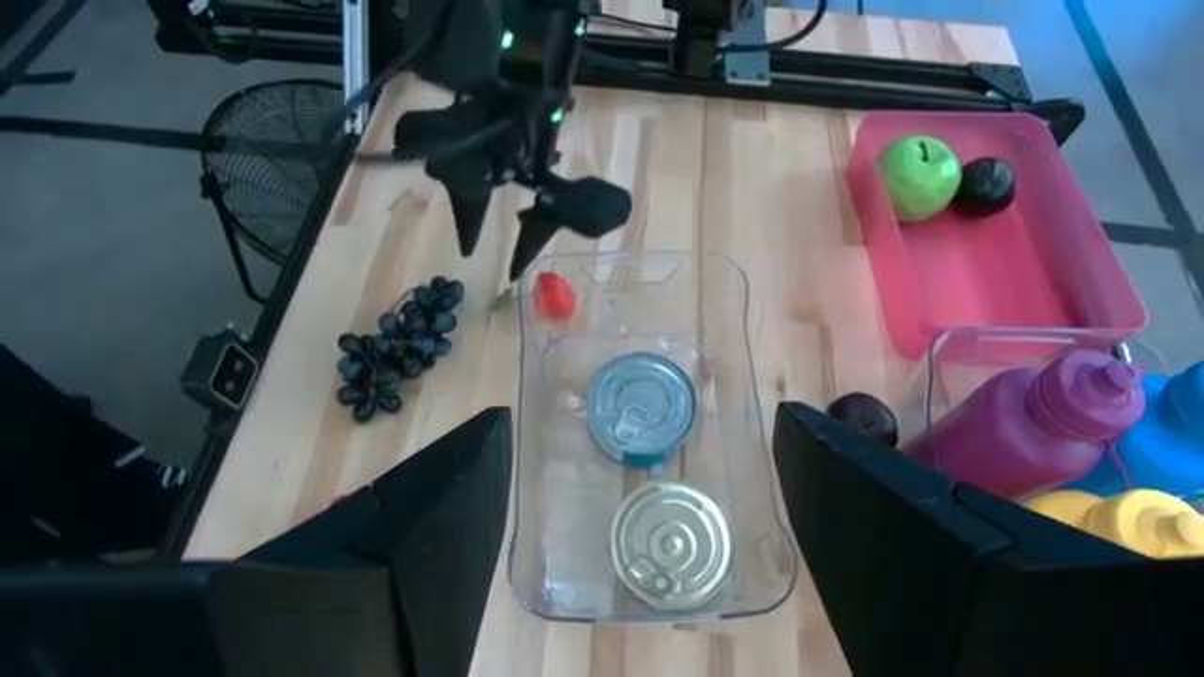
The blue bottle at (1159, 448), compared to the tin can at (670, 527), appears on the right side in the image.
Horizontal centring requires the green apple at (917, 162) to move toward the left.
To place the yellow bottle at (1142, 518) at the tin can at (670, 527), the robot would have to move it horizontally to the left in the image.
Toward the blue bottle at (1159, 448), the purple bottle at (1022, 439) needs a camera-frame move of 8.0 cm to the right, 0.5 cm down and 0.1 cm back.
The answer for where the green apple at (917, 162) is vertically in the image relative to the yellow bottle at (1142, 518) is up.
